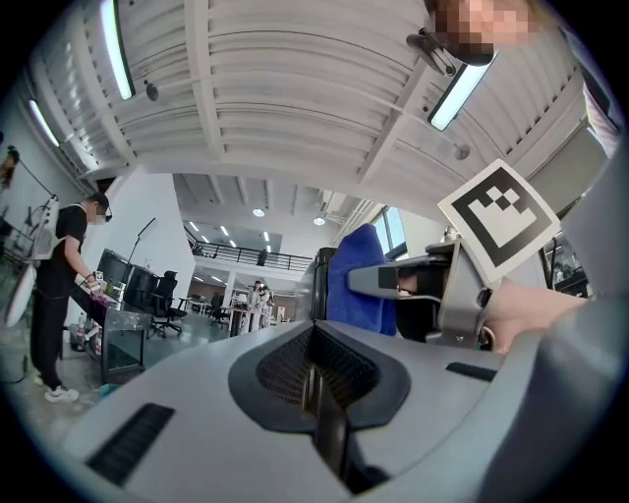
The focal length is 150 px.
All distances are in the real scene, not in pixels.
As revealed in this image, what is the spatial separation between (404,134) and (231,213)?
24.147 ft

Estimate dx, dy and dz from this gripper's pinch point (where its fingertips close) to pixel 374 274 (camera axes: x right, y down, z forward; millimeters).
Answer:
(51, -30, 24)

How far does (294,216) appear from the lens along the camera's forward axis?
7.210 metres

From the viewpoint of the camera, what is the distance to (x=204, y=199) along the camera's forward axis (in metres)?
6.386

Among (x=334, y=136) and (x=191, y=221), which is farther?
(x=191, y=221)

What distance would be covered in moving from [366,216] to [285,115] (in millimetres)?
5427

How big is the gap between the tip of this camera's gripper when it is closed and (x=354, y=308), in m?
0.060

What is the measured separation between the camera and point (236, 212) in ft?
21.981

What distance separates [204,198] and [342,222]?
710.7 centimetres

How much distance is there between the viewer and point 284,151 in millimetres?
1693

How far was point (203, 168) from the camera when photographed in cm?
158.2

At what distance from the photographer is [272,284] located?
6236 mm

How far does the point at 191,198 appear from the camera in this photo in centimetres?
607.9

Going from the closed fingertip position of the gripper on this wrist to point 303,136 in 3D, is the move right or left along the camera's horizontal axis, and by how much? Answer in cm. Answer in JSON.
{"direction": "left", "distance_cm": 12.4}

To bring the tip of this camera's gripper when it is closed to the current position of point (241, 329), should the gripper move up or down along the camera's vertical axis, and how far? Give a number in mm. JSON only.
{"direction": "down", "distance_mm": 1861}

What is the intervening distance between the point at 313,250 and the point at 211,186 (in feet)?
18.712

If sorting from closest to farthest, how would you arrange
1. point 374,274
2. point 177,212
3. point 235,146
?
point 374,274 < point 235,146 < point 177,212

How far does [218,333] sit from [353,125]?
16.858 feet

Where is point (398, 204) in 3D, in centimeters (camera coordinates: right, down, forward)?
(130.6, -68.8, 204.1)

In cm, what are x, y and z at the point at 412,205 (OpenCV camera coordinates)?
(155.2, -68.9, 202.8)

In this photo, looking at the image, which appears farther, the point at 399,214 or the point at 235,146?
the point at 399,214

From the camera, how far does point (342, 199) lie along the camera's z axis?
234.60 inches

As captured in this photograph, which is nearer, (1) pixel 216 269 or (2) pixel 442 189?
(2) pixel 442 189

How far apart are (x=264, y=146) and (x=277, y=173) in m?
0.402

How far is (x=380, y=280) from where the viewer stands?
127 mm

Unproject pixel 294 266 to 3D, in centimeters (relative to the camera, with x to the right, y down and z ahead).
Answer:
(-86.2, 78.5, 674.1)

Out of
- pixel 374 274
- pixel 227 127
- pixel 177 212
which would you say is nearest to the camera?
pixel 374 274
